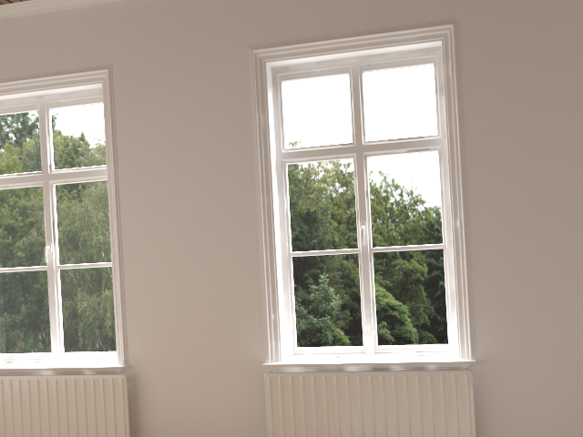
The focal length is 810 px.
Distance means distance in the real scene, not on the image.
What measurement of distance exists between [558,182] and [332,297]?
58.3 inches

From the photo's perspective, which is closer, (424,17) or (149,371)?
(424,17)

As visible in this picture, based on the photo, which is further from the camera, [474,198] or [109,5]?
[109,5]

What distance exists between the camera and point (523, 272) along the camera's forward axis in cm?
462

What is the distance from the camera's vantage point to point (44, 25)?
5.36 meters

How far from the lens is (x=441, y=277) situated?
493 centimetres

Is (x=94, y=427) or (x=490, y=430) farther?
(x=94, y=427)

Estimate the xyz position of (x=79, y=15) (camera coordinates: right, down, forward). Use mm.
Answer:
(-1391, -1335, 5301)

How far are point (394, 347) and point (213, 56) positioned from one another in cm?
212

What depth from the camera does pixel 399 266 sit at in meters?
4.99

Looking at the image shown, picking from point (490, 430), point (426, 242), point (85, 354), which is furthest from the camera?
point (85, 354)

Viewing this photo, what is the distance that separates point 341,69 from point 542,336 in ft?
6.53

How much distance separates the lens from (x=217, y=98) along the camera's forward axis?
16.6 ft

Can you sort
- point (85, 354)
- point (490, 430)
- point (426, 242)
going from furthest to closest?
point (85, 354) > point (426, 242) > point (490, 430)

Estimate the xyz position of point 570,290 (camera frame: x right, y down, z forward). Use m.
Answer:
(1.54, 0.40, 4.57)

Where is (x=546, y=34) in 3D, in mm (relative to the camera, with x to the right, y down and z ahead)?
(1410, -1021, 4646)

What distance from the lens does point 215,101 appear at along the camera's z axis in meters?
5.07

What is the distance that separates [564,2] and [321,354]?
247cm

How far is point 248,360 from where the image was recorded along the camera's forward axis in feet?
16.3

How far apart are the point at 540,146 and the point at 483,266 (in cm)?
74

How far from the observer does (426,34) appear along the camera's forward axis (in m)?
4.81

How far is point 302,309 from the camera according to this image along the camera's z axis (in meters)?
5.11

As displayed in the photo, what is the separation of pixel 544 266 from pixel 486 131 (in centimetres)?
82
